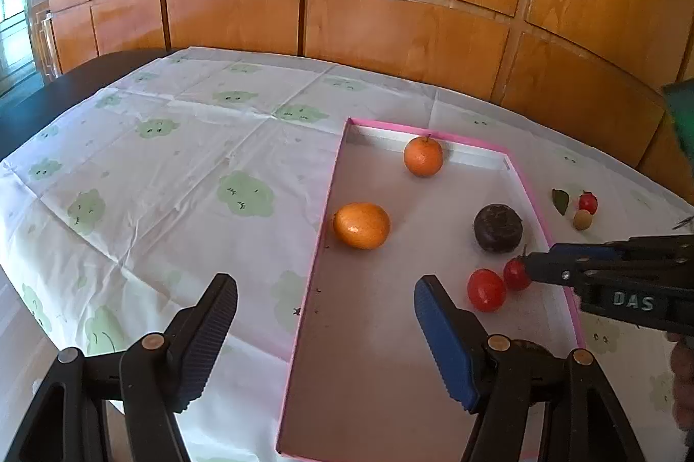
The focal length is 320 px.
The distance from the camera to the smooth red tomato at x=587, y=201 is 11 inches.
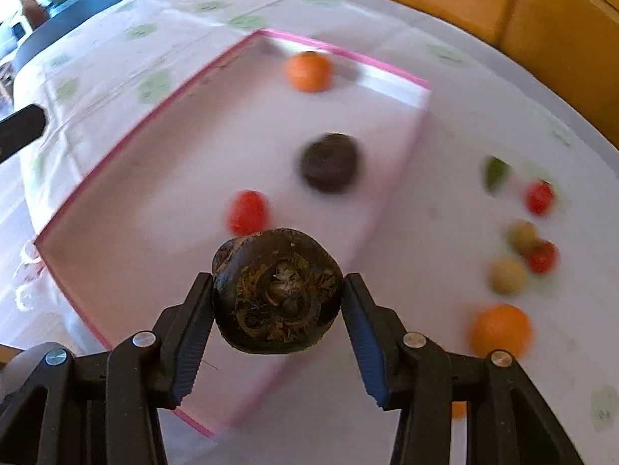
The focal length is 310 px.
The distance from the camera to the green leaf at x=496, y=171 is 9 inches.
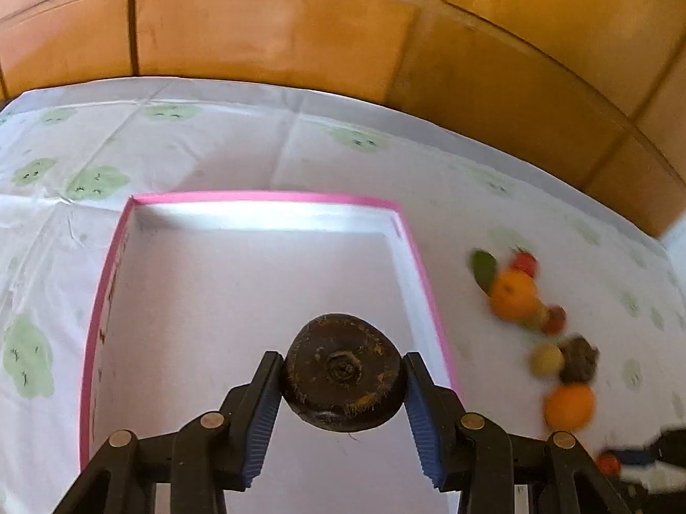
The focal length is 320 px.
The distance from the camera to the dark round fruit at x=344, y=375 is 4 inches.
